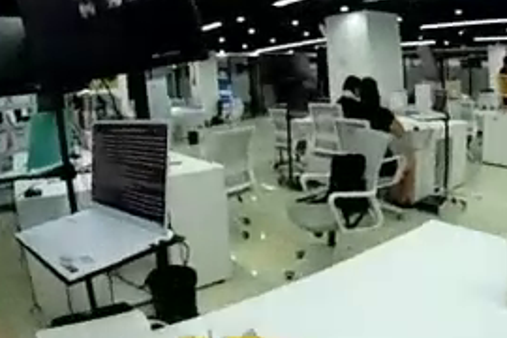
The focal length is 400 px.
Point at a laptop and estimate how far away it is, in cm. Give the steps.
Position in the image: (119, 230)
Edge pixels: (64, 277), (168, 129)
Size in pixels = √((168 - 64)² + (277 - 129)²) = 181 px
Actual size ≈ 36.9 cm
Depth = focal length · actual size / size in pixels = 400 · 36.9 / 181 = 81.5 cm
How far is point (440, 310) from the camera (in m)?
0.66
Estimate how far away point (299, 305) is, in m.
0.77
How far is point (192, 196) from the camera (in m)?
2.21
